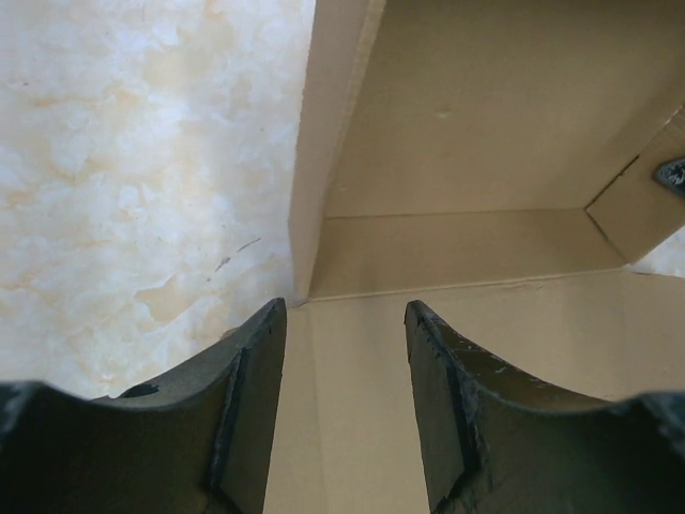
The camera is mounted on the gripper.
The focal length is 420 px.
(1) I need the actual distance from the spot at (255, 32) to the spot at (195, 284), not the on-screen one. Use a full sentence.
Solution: The real-world distance between the spot at (255, 32) and the spot at (195, 284) is approximately 0.203 m.
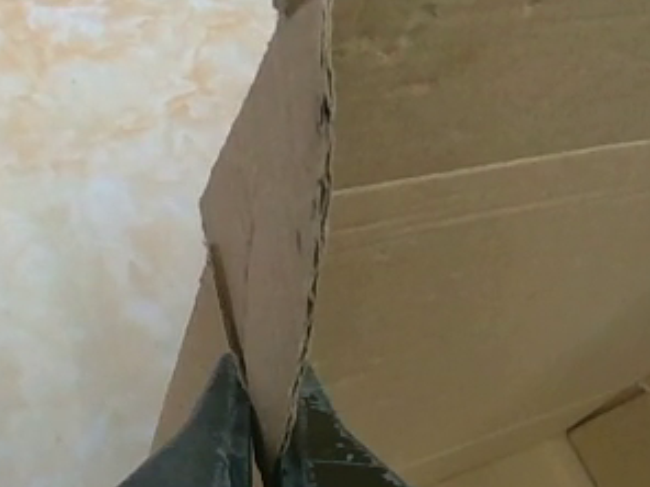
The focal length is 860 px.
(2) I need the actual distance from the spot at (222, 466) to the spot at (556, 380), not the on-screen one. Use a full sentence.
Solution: The real-world distance between the spot at (222, 466) and the spot at (556, 380) is approximately 0.258 m.
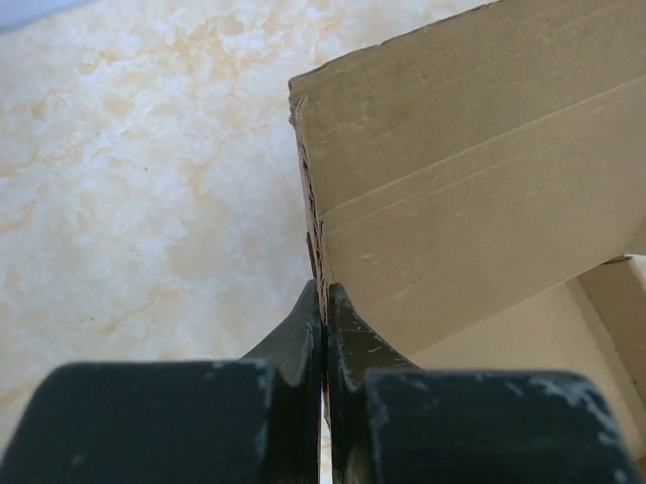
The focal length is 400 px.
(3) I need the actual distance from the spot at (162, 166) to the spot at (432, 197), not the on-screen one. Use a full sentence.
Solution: The real-world distance between the spot at (162, 166) and the spot at (432, 197) is approximately 0.283 m.
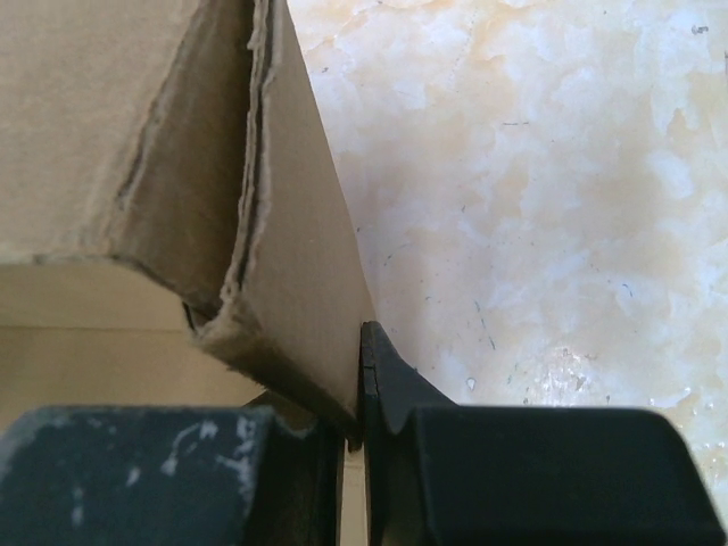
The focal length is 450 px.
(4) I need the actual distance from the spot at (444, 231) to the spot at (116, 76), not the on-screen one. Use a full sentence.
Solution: The real-world distance between the spot at (444, 231) and the spot at (116, 76) is approximately 0.174 m.
